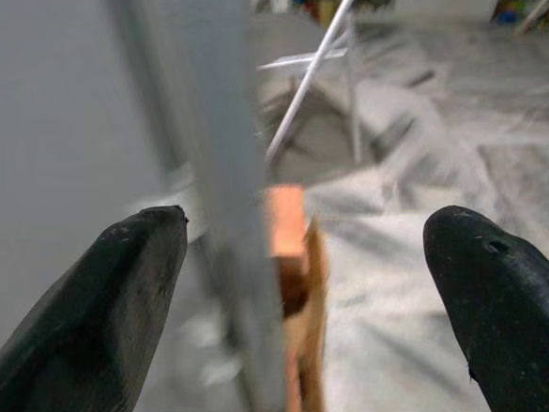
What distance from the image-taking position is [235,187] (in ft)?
0.657

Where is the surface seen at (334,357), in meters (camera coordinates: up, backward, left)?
(-0.318, -0.806, -0.127)

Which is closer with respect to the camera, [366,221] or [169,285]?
[169,285]

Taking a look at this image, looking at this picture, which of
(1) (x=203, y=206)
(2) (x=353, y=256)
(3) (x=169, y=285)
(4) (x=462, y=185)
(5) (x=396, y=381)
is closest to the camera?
(3) (x=169, y=285)

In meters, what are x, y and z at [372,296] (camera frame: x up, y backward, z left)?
(-0.212, -0.901, -0.231)

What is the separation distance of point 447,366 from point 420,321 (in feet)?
0.343

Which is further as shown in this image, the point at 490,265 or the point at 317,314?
the point at 317,314

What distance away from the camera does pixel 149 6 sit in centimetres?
12.5

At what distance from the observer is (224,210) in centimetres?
20.3

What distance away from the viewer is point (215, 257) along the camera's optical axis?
0.223 m

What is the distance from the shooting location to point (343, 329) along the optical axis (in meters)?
0.846

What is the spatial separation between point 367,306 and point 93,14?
33.92 inches

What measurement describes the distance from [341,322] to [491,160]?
0.803 metres

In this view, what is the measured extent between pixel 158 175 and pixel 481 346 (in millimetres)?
144

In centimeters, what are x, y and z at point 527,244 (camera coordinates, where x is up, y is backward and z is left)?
(-0.7, -7.1, -4.8)

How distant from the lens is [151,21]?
0.129 m

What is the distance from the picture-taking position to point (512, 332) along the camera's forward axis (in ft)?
0.213

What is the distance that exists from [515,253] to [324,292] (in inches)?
31.93

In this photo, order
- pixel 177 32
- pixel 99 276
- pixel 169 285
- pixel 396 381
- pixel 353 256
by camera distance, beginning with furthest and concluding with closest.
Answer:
pixel 353 256 > pixel 396 381 > pixel 177 32 > pixel 169 285 > pixel 99 276

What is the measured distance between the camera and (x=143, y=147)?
0.163 metres

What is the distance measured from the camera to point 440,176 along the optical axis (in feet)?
3.913

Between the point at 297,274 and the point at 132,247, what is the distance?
0.743m

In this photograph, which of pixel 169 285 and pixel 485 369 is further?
pixel 169 285
